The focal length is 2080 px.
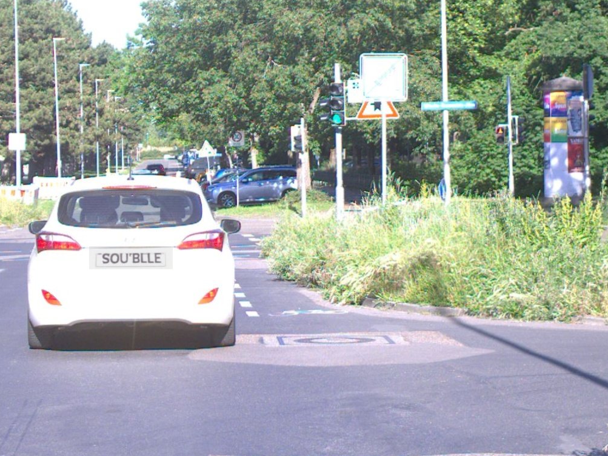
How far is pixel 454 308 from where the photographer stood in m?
21.8

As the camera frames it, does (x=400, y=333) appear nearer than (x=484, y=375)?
No

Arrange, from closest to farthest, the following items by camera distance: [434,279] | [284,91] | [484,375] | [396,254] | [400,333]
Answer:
1. [484,375]
2. [400,333]
3. [434,279]
4. [396,254]
5. [284,91]

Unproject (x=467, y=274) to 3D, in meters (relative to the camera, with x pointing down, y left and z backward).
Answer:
(0.48, -1.73, -22.00)

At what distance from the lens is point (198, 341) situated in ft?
61.4

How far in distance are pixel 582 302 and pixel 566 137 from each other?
165ft

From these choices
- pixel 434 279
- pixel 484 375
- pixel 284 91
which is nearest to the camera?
pixel 484 375

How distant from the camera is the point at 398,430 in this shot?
1201 cm

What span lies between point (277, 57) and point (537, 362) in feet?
190

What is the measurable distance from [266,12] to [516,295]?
55.5 meters

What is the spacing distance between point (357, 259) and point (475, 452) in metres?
14.4

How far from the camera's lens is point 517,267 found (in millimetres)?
21464

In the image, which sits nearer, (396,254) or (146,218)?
(146,218)

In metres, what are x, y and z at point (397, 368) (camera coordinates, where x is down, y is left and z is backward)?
(1.07, -0.72, -16.12)

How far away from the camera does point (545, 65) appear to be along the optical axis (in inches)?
3092

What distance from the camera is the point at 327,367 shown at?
16.3 metres

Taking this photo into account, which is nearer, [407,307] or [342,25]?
[407,307]

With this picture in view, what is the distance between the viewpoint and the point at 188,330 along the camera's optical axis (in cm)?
1750

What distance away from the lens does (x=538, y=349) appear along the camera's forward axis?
17.5 metres

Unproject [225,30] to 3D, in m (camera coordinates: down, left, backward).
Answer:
(-6.90, 2.75, -73.01)

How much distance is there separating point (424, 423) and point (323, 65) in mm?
59096

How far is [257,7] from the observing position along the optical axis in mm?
75050

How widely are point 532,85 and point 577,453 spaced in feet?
221
